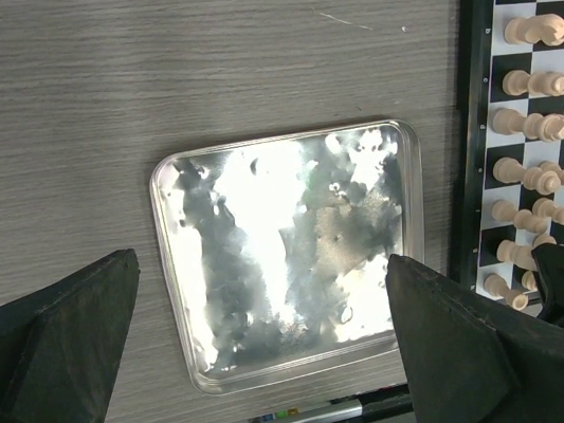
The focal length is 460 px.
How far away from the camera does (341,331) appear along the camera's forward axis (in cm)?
36.3

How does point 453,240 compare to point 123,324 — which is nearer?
point 123,324

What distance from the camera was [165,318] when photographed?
0.323 meters

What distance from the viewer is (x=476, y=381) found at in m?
0.087

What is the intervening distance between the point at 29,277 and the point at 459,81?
32.0 centimetres

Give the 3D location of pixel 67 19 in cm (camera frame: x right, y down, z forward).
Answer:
(-12.2, -10.9, 25.3)

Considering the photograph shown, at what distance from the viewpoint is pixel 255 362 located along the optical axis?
0.351 metres

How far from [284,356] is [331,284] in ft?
0.224

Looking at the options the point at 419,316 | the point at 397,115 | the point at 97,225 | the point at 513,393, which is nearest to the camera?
the point at 513,393

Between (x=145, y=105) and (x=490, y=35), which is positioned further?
(x=490, y=35)

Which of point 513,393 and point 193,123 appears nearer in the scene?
point 513,393

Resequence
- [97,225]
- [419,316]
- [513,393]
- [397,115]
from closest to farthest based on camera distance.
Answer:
[513,393], [419,316], [97,225], [397,115]

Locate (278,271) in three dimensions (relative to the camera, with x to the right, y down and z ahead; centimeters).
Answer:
(-0.2, 4.3, 33.2)

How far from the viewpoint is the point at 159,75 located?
10.80 inches

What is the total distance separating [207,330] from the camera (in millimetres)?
332

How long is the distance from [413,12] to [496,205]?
0.502 ft

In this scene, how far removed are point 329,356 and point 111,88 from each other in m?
0.255

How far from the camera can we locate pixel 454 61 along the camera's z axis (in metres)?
0.321

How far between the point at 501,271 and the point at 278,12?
0.852ft

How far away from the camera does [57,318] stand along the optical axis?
3.61 inches

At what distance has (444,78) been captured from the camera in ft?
1.059

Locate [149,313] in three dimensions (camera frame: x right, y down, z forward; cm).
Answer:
(-9.3, 7.2, 31.9)

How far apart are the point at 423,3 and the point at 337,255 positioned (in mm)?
183
